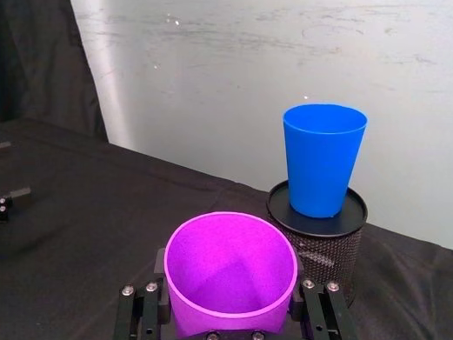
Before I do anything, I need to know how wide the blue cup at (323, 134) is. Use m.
0.05 m

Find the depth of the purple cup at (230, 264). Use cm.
16 cm

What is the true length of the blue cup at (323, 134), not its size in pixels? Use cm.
9 cm

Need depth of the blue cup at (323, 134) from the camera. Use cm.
24 cm

